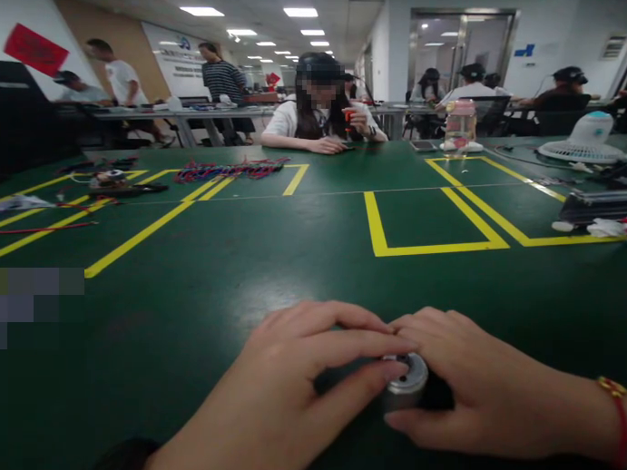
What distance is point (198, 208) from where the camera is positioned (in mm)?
614

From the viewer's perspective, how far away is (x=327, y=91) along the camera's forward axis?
45.66 inches

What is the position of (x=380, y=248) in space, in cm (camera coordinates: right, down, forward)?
(9.5, 2.3, 39.1)

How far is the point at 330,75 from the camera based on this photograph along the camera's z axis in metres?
0.959

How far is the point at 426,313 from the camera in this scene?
0.805 feet

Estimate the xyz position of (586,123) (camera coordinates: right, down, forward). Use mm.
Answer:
(766, -413, 591)

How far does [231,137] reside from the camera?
4.021 meters

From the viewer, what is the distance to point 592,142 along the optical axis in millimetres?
589

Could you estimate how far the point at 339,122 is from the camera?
114.6 cm

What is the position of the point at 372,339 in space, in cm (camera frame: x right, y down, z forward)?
(3.7, 8.1, 17.8)

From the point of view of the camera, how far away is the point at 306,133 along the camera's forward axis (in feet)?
3.720

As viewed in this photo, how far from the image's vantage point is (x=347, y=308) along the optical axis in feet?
0.647
